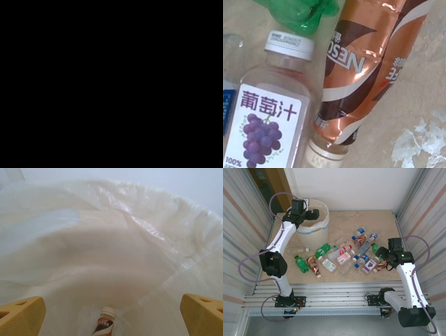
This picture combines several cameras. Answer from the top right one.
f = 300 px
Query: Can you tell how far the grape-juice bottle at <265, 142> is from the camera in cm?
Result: 23.7
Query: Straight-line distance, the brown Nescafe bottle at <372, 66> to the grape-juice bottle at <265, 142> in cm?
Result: 10.4
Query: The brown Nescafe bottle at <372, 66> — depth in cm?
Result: 20.8
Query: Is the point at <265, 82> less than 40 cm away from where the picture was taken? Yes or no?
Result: yes
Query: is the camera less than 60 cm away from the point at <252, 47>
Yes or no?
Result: yes
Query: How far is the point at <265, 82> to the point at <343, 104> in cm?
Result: 6.4
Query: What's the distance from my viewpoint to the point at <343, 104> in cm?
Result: 22.4
